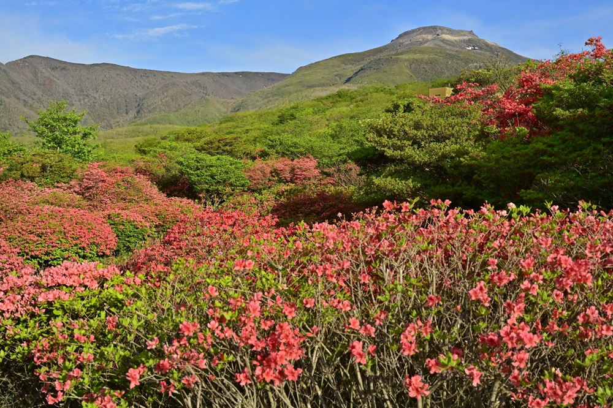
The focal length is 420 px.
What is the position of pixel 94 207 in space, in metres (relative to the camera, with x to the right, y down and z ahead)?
(-6.56, 0.10, 13.03)

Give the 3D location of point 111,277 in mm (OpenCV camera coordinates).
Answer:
(-1910, 719, 4141)

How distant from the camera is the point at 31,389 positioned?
13.6ft

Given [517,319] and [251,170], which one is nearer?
[517,319]

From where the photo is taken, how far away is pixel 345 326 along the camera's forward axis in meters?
2.64

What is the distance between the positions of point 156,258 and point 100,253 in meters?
3.50

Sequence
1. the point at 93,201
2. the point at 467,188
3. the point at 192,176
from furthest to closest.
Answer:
the point at 192,176 → the point at 93,201 → the point at 467,188

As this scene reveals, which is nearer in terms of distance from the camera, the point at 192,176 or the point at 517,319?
the point at 517,319

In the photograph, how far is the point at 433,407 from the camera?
110 inches

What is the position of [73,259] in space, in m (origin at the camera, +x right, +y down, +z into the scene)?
(-4.83, 1.15, 8.77)

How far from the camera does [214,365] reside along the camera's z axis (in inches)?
97.2

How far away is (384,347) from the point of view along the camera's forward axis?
273 cm

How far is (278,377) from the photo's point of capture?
234cm

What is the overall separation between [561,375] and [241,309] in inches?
71.1

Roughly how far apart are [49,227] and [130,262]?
247 centimetres

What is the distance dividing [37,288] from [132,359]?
1.85 m

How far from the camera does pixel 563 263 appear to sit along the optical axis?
2.50 m

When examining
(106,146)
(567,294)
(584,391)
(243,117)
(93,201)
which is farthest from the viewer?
(243,117)

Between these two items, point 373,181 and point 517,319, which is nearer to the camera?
point 517,319

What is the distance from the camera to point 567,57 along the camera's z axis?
489 inches

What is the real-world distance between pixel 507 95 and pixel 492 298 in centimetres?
1172

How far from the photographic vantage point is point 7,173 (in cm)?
1546

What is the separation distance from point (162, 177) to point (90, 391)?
16650mm
